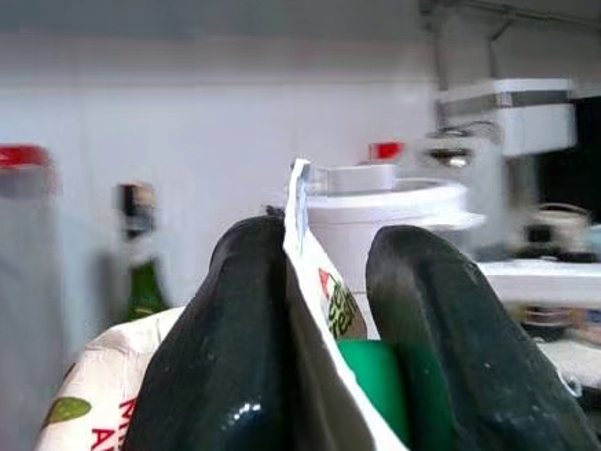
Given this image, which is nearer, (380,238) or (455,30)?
(380,238)

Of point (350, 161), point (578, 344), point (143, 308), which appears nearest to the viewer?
point (143, 308)

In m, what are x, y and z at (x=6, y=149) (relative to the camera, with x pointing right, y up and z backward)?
(-0.167, 0.043, -0.309)

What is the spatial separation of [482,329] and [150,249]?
43.8cm

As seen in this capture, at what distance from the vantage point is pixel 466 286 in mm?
71

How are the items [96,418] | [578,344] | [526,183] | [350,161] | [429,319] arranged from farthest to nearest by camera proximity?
1. [526,183]
2. [350,161]
3. [578,344]
4. [96,418]
5. [429,319]

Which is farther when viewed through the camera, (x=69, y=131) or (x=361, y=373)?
(x=69, y=131)

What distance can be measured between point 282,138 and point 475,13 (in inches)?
18.59

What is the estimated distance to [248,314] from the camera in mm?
65

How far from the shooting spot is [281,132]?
70.1cm

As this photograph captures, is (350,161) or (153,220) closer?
(153,220)

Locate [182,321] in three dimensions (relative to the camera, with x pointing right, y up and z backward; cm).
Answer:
(-1.5, -1.2, -7.2)

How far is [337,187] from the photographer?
507 mm

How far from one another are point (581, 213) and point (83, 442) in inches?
34.14

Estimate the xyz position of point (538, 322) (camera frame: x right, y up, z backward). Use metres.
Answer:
(0.273, -0.111, -0.652)

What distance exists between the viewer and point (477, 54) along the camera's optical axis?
3.112 ft

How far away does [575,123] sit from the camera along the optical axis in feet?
3.196

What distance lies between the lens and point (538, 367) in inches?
2.44

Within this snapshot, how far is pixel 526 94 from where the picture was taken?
82.2 centimetres

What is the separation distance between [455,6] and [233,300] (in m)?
0.950

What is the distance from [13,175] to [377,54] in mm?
614

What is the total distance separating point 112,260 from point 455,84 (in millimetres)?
638

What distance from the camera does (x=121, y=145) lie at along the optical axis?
0.543m
